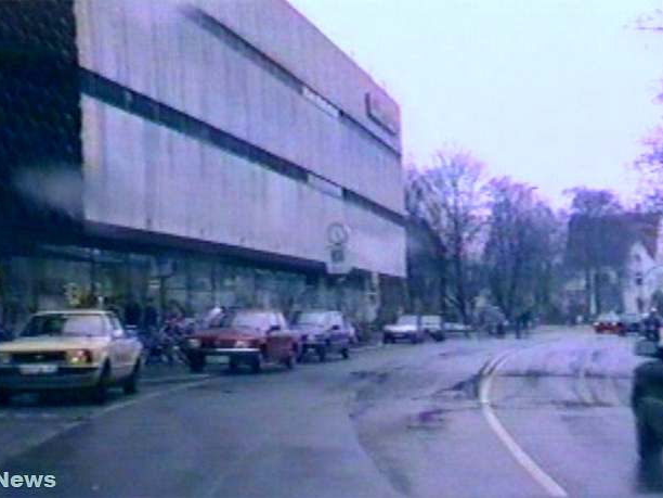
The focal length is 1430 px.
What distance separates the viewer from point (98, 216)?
32098mm

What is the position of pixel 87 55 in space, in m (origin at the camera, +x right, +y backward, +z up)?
(-5.40, -31.52, 4.26)

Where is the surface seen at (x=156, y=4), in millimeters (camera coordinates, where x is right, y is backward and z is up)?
(-4444, -36227, 6191)

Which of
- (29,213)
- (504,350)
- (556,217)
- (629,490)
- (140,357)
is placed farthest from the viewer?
(556,217)

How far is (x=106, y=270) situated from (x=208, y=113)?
7914mm

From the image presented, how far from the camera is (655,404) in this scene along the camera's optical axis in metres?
12.3

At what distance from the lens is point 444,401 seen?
67.1 feet

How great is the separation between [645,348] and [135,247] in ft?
82.8

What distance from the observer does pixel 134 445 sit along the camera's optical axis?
1413 cm

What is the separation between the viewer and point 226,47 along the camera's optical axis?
4267cm

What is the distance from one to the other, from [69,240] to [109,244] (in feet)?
10.2

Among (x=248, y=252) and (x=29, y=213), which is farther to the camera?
(x=248, y=252)

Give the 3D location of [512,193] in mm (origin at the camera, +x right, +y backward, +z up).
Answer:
(9027, -71049, 2749)

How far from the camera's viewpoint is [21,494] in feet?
34.9

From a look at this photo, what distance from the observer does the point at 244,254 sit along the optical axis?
4495 centimetres

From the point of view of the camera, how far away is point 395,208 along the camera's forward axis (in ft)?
228

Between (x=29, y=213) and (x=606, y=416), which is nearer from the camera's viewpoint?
(x=606, y=416)

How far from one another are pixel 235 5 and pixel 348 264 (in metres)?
12.2

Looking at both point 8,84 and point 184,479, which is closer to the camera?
point 184,479

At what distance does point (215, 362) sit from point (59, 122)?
19.9 feet

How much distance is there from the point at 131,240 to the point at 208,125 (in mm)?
6578

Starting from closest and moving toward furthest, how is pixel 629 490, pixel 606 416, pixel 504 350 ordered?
pixel 629 490 → pixel 606 416 → pixel 504 350

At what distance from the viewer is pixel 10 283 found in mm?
29325
